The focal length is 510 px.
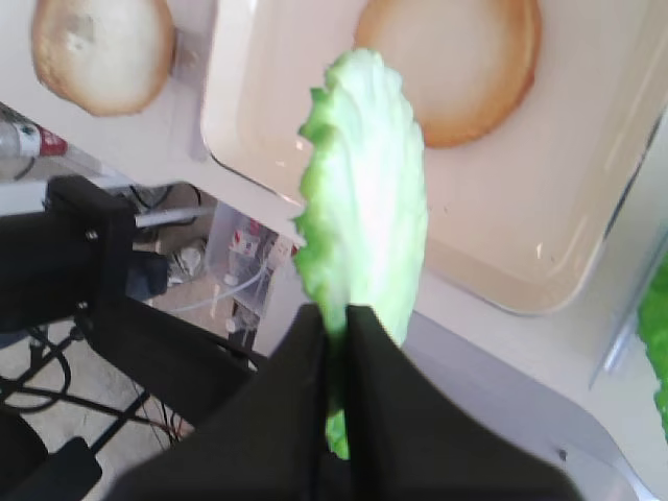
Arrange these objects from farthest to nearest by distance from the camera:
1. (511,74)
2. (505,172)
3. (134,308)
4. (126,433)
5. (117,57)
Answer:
(126,433) → (134,308) → (117,57) → (505,172) → (511,74)

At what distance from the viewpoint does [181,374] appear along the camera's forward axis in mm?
445

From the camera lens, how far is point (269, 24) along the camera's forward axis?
33.4 centimetres

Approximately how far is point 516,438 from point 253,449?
0.542 metres

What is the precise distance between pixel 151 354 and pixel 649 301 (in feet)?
1.285

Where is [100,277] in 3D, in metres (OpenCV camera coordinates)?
(-0.215, 0.039, 0.466)

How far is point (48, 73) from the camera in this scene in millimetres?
310

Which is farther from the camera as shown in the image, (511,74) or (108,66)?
(108,66)

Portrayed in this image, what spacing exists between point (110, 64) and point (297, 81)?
124 millimetres

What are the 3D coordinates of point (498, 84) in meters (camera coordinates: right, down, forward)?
(0.079, -0.074, 0.251)

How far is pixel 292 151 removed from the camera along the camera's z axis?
1.129ft

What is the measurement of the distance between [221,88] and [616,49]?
234 mm

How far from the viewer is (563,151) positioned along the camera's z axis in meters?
0.255

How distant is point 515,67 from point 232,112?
0.194 meters

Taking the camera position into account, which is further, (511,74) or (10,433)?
(10,433)

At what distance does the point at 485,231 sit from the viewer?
28.2 cm

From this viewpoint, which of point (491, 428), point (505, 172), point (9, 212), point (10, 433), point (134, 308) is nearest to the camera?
point (505, 172)

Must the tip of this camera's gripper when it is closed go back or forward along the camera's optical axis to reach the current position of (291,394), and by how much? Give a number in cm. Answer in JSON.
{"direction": "back", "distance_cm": 4.3}

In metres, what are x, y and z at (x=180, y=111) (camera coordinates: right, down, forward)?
(-0.120, -0.094, 0.390)

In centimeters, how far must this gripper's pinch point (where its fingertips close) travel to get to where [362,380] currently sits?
3.8

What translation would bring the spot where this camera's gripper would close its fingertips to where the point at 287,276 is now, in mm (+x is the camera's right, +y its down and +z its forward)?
(-65, 30, 550)

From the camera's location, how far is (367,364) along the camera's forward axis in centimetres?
8.9

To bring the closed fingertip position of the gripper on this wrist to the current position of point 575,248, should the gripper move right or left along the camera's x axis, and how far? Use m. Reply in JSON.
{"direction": "right", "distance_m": 0.120}

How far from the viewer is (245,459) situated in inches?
2.36

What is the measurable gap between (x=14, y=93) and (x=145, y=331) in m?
0.271

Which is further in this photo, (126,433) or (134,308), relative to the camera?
(126,433)

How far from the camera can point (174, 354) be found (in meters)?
0.451
